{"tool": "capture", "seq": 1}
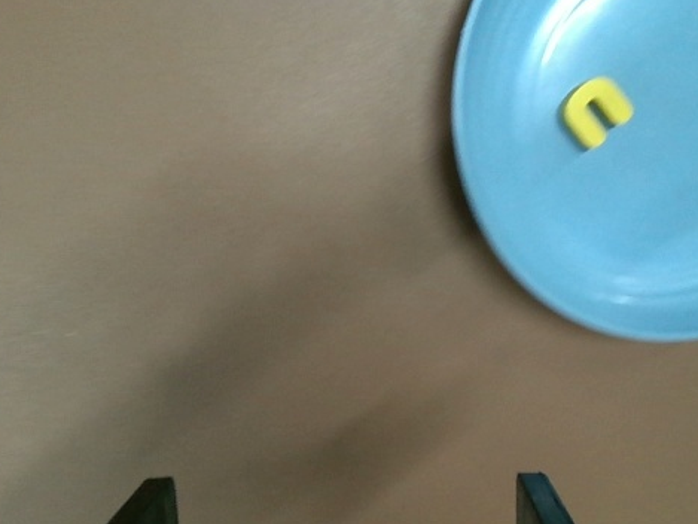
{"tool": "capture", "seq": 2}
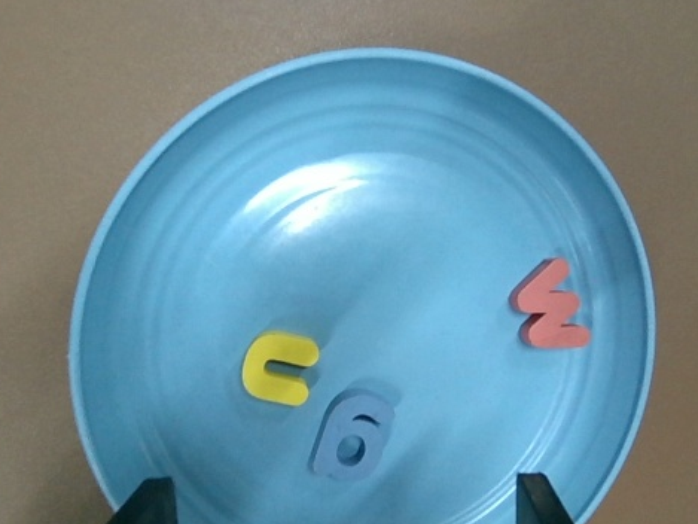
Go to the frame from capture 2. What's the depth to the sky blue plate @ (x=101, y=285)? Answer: 18 centimetres
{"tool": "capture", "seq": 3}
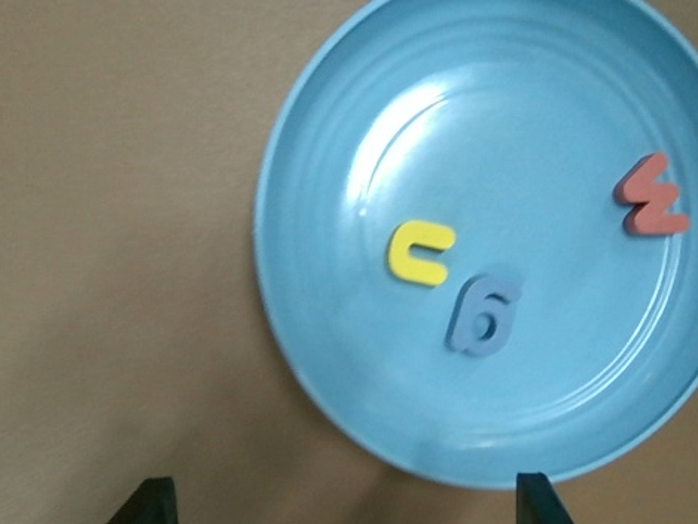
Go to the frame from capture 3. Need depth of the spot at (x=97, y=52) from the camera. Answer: 21 centimetres
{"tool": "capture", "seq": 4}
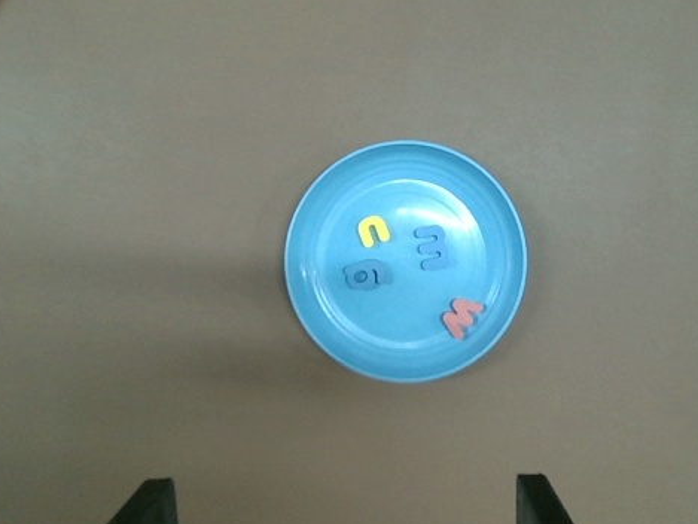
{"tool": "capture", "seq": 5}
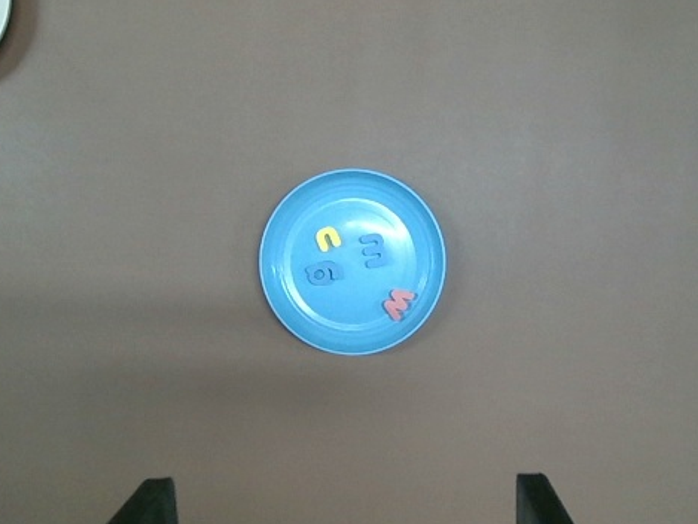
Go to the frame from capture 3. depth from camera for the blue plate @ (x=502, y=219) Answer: 23 centimetres
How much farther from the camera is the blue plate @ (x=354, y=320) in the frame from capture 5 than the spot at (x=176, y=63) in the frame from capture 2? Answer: 44 centimetres
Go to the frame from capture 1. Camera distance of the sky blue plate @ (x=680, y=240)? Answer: 25 centimetres
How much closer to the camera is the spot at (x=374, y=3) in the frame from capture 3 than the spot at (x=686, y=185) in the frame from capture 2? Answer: 3 centimetres
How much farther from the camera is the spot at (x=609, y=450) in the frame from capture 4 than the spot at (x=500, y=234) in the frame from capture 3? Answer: 25 centimetres
